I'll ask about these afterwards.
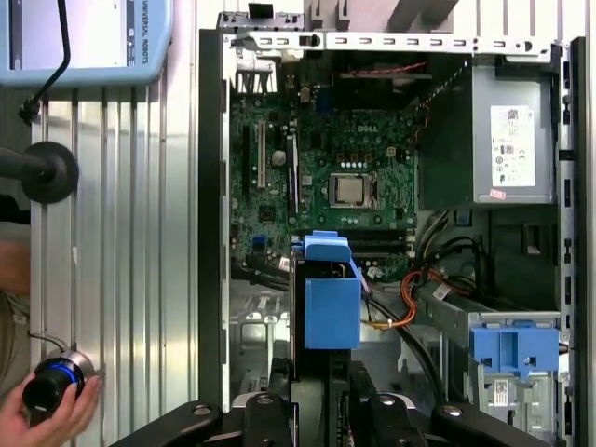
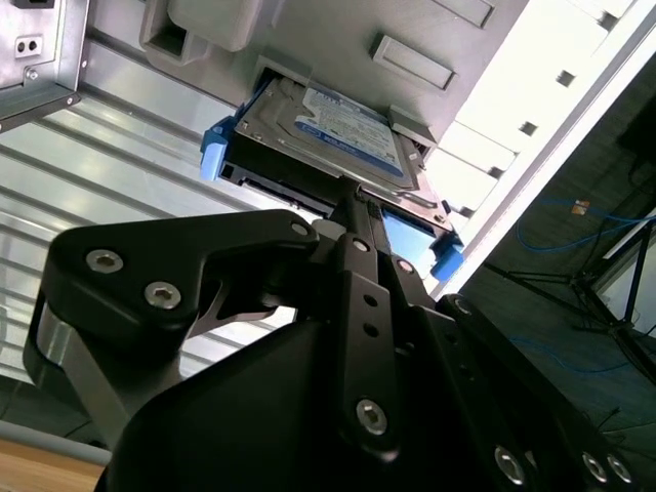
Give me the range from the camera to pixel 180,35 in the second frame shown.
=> 26.1 cm
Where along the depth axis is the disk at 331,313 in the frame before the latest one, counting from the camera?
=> 13.2 cm
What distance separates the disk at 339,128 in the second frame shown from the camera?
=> 21.1 cm
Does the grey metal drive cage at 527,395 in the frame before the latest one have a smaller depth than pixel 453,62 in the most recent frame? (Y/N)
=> N
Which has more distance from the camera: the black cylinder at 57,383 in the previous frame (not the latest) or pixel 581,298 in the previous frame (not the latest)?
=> The black cylinder at 57,383 in the previous frame (not the latest)
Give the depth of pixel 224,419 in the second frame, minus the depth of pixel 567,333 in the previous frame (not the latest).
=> -28.3 cm
